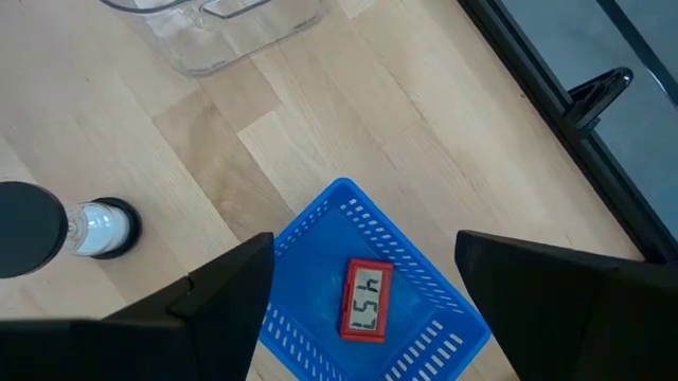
If the red-framed digital clock at (x=368, y=276) had to go to where the blue basket at (x=342, y=231) is, what would the move be in the camera's left/right, up/down and forward/back directions? Report lengths in mm. Use signs: + is right and down and forward.
(-20, -34, 13)
Toward the black-capped hourglass cylinder at (x=50, y=227): does the red-framed digital clock at (x=368, y=276) go closer to the camera or farther from the camera?
closer
Looking at the picture, would you say the black-capped hourglass cylinder at (x=50, y=227) is left or right of the red-framed digital clock at (x=368, y=276)?
left
